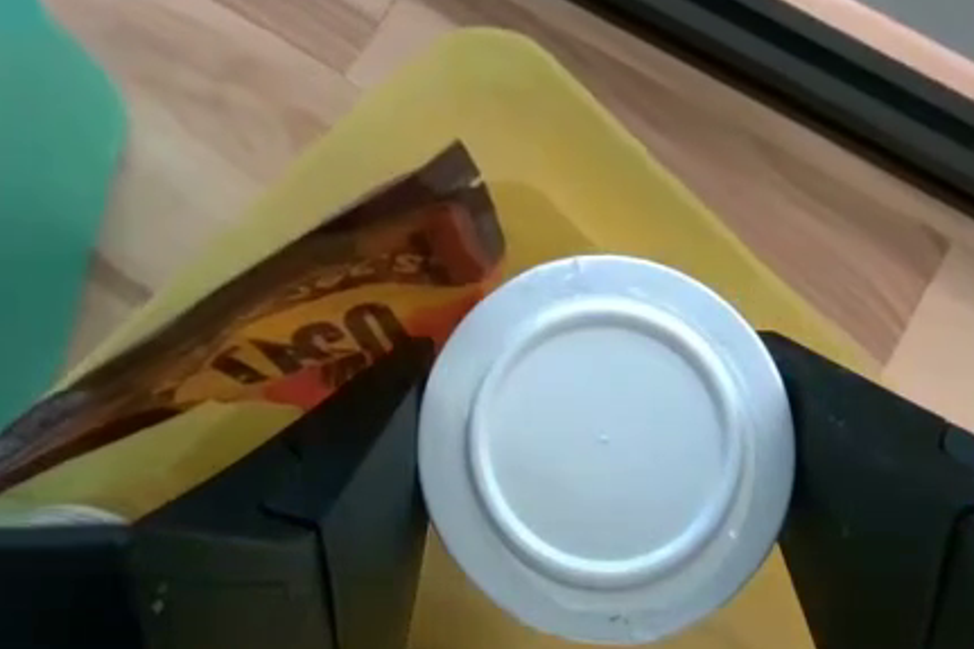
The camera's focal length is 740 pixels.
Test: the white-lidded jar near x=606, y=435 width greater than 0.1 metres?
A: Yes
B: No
B
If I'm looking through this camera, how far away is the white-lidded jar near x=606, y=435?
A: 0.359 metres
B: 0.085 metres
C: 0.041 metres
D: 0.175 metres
B
